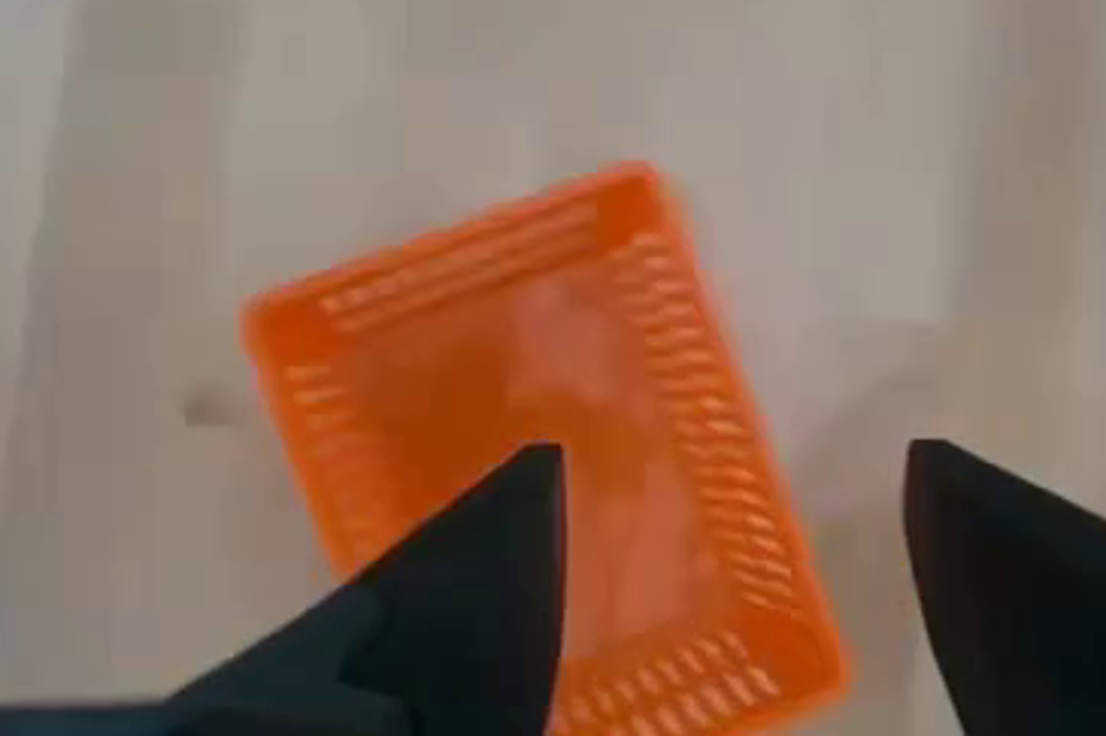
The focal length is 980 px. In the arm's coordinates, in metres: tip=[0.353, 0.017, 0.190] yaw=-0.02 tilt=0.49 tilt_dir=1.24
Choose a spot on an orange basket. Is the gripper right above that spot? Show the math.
Orange basket: at (519, 331)
Going straight down, the gripper lands at: (572, 447)
Offset right in the picture ≈ -0.017 m
Offset up in the picture ≈ 0.035 m
Picture right, in the arm's axes = (cos(yaw), sin(yaw)) = (cos(-0.02), sin(-0.02)) = (1.000, -0.020)
Picture up, in the arm's axes = (-sin(yaw), cos(yaw)) = (0.020, 1.000)
Move = offset right · picture right + offset up · picture up = -0.017 · (1.000, -0.020) + 0.035 · (0.020, 1.000) = (-0.016, 0.035) m
New position = tip + move = (0.353, 0.017) + (-0.016, 0.035) = (0.337, 0.052) m
Distance to move = √((-0.016)² + 0.035²) = 0.038 m
Lined up (within 0.02 m)? 0.038 ≥ 0.02, so no
